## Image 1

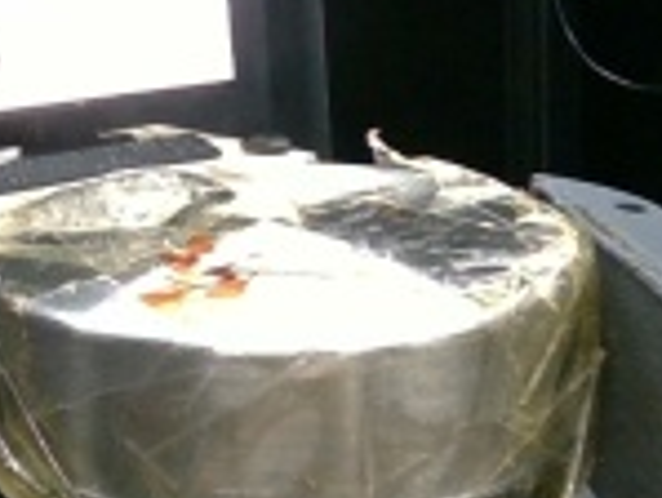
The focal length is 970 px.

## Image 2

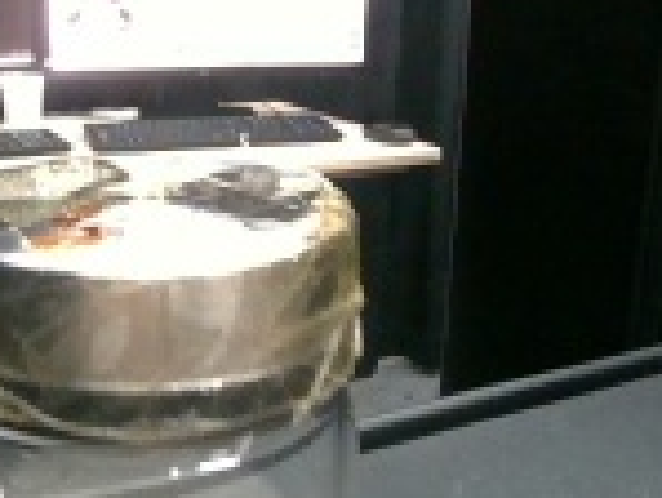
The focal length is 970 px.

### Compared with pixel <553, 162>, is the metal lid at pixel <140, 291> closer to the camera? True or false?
True

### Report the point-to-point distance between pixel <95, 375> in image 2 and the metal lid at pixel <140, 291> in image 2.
Around 0.4 inches

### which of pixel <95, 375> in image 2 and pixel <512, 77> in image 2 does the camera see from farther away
Pixel <512, 77> in image 2

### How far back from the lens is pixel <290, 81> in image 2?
Around 86.0 inches

